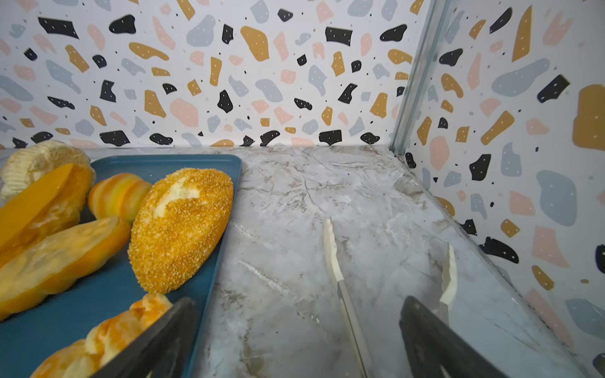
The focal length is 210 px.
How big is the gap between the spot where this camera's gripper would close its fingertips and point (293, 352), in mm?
121

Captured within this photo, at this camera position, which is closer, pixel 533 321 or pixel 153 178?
pixel 533 321

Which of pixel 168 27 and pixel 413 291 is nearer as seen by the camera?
pixel 413 291

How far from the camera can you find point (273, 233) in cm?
28.2

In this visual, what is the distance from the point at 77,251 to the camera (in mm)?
194

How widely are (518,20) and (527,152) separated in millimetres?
170

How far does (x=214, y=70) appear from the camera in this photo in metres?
0.425

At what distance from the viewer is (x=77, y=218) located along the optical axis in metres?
0.255

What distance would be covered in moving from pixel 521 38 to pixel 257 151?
43.9 cm

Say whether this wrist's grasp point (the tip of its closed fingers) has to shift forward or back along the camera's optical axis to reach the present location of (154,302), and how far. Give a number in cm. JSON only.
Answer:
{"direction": "forward", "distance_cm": 7.2}

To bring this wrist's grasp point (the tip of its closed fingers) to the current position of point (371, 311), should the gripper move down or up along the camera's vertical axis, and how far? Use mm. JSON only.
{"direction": "down", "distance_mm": 64}

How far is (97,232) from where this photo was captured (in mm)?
206

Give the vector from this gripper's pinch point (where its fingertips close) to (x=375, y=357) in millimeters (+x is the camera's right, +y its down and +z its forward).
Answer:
(68, 86, 87)

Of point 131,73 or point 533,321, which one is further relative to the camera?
point 131,73

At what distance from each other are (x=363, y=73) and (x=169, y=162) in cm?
42.6

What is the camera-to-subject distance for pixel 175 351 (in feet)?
0.266

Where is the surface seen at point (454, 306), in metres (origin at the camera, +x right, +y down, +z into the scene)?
(0.160, 0.114, 0.216)

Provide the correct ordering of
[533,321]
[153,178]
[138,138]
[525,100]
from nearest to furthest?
[533,321] < [525,100] < [153,178] < [138,138]

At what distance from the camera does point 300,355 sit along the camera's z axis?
0.181 metres

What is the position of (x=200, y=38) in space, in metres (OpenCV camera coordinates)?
(-0.181, -0.260, 0.395)

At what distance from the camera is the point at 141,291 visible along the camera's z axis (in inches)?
8.36

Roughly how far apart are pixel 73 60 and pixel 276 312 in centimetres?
55.7

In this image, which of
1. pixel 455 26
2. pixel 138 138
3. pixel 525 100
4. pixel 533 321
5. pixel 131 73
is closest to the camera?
pixel 533 321

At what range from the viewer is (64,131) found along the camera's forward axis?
1.528 ft

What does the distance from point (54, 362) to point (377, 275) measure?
0.266 metres

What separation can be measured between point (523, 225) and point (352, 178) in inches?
9.21

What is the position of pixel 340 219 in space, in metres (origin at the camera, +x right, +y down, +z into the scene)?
(0.062, 0.043, 0.308)
